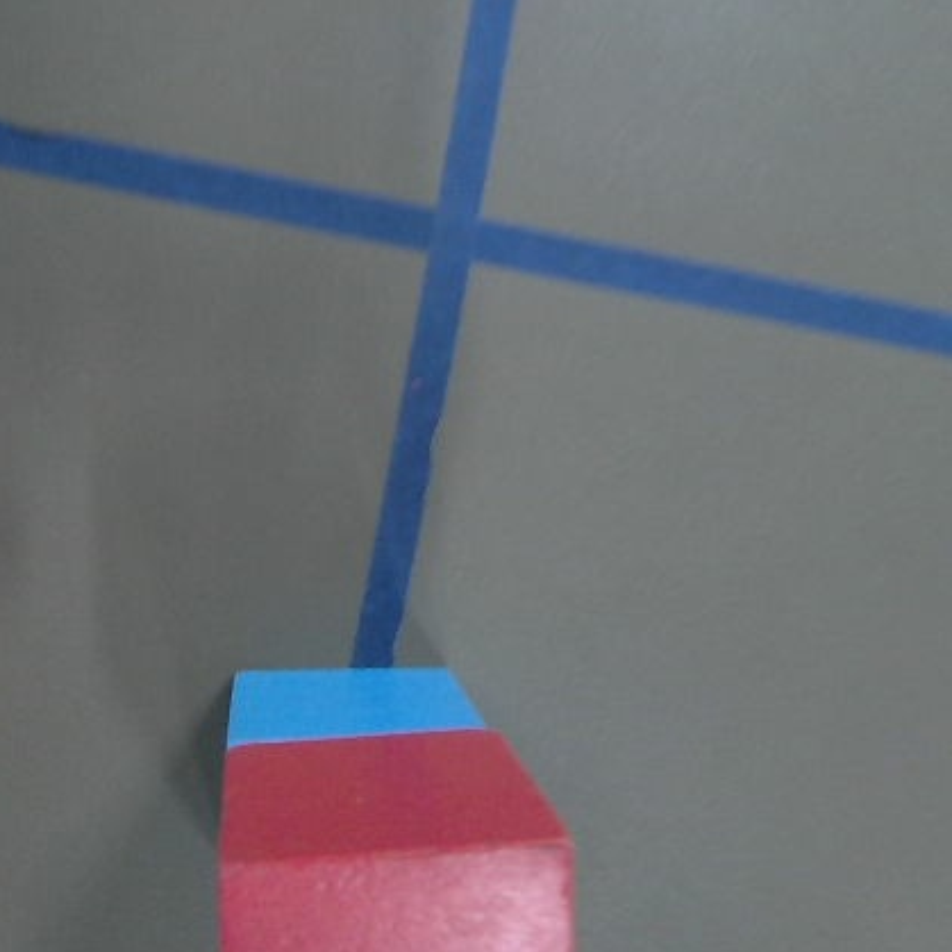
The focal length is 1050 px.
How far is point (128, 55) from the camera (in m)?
0.23
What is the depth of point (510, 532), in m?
0.24
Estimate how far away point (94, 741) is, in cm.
23.6
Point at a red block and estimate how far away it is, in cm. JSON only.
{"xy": [387, 853], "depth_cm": 14.4}
